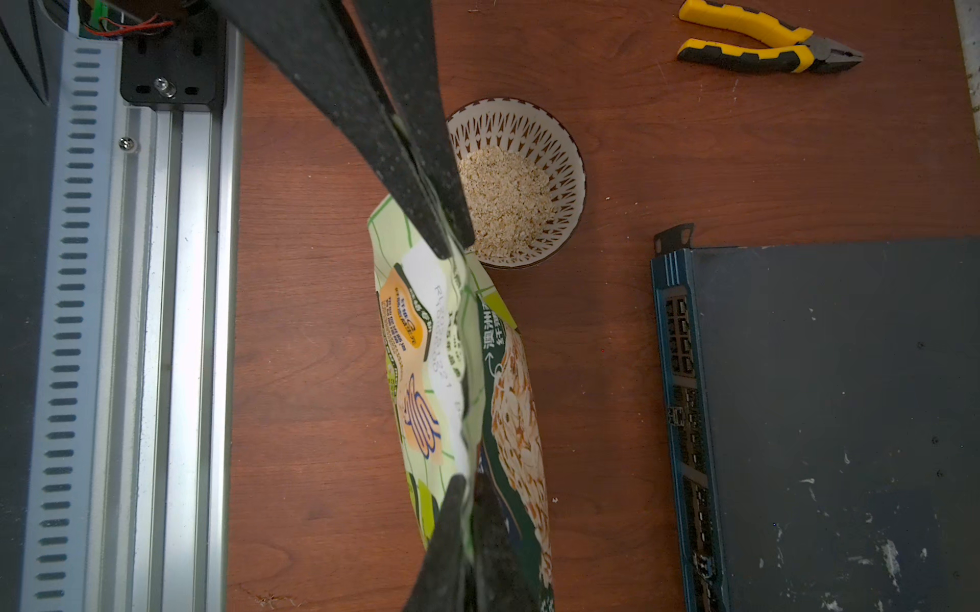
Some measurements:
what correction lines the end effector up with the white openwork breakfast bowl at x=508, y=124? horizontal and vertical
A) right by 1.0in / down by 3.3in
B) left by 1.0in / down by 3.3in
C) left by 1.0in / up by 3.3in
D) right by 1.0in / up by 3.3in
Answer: D) right by 1.0in / up by 3.3in
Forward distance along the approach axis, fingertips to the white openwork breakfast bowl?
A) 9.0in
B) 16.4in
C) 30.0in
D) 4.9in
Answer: A) 9.0in
